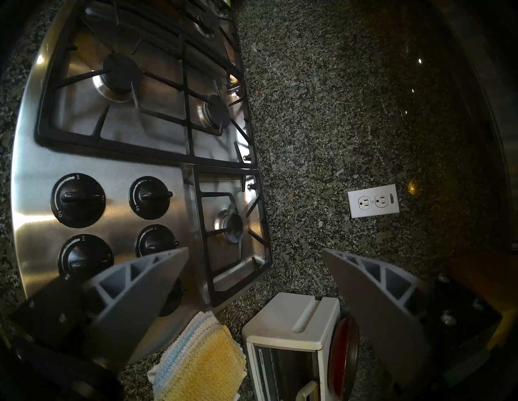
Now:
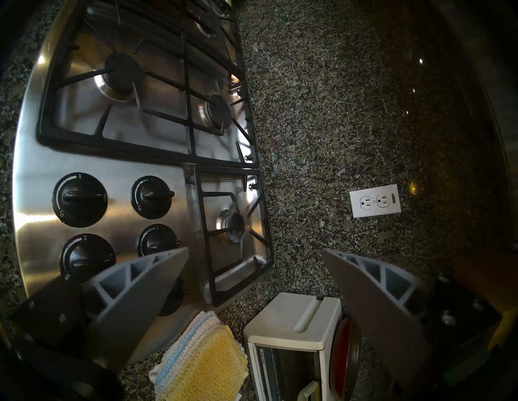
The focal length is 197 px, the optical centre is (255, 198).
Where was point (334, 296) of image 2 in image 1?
[332, 296]
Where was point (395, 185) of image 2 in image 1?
[393, 185]
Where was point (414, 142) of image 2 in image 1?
[412, 143]
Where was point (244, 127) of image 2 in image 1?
[243, 127]
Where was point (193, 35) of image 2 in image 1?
[191, 35]
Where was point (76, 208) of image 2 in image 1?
[74, 209]
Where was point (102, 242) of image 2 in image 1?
[100, 242]
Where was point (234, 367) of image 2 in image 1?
[232, 367]
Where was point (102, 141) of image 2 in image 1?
[100, 141]
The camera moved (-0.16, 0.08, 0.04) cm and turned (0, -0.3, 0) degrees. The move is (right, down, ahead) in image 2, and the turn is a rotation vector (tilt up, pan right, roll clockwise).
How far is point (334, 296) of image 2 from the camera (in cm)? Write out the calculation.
Same point in image 1: (332, 296)
Lens distortion: too large to triangulate
Depth by eye ≈ 52.0 cm
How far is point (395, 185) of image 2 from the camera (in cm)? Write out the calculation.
Same point in image 1: (393, 185)
Lens distortion: too large to triangulate
Depth by eye ≈ 43.6 cm
